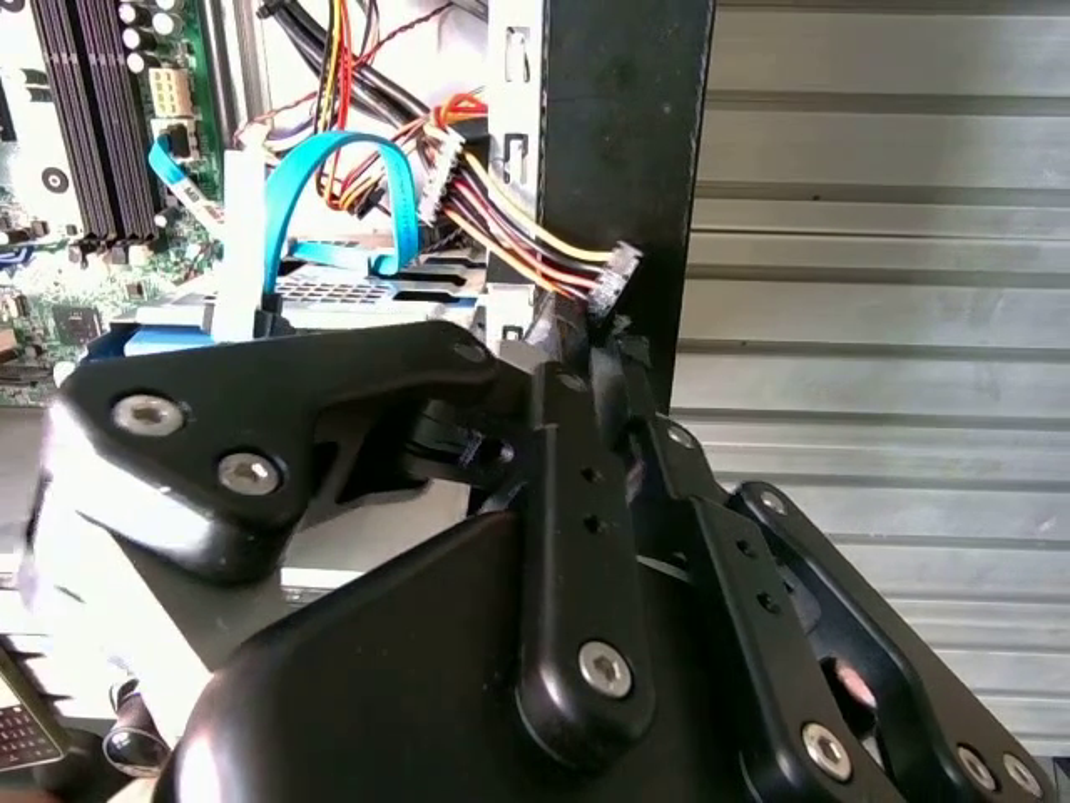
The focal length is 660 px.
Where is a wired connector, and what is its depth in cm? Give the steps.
Position in the image: (622, 263)
Edge pixels: (593, 317), (631, 246)
Size in the image = √((631 − 593)² + (317 − 246)²) = 81 px
Real size ≈ 1.9 cm
Distance from the camera = focal length × real size ÷ size in the image = 660 × 1.9 ÷ 81 = 15.5 cm
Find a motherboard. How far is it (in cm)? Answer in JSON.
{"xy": [102, 76], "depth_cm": 28.6}
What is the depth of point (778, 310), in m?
0.34
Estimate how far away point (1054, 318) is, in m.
0.34
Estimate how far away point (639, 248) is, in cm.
15.8
